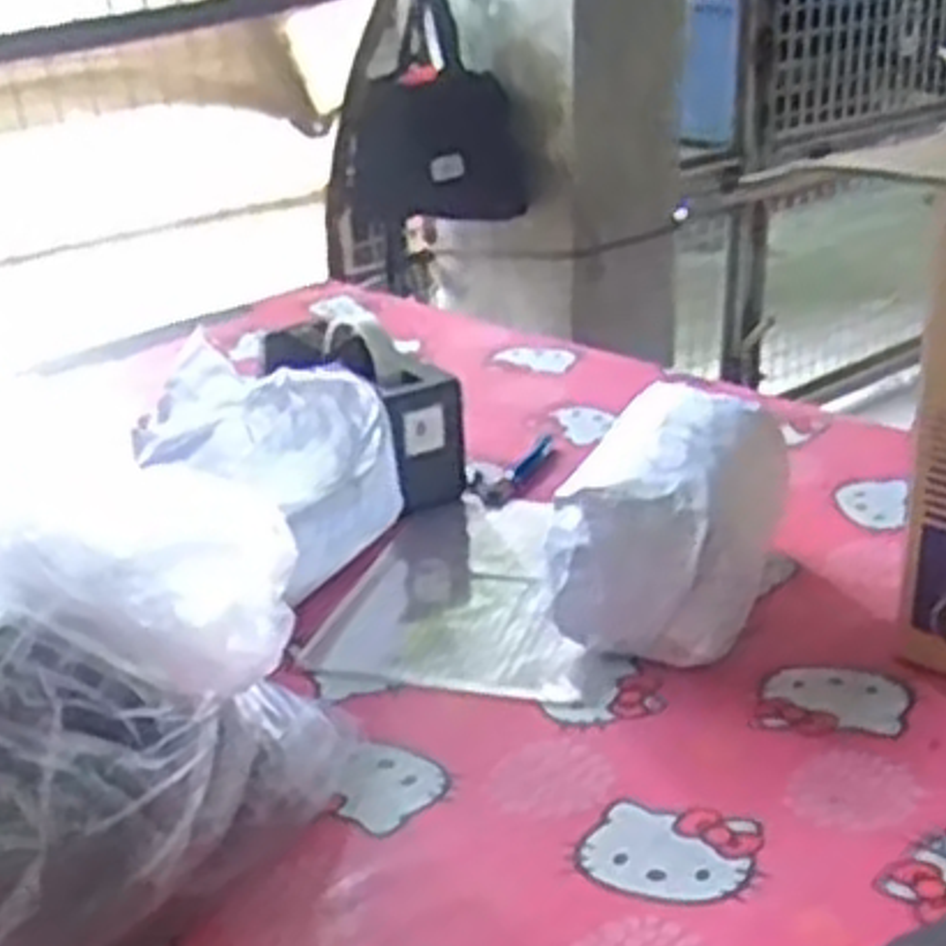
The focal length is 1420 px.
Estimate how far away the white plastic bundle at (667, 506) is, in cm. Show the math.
Opposite edges: (667, 380), (667, 667)
True span ≈ 17.3 cm
Span in the image = 667 − 380 = 287 px
Distance from the camera = focal length × true span ÷ span in the image = 1420 × 17.3 ÷ 287 = 85.6 cm
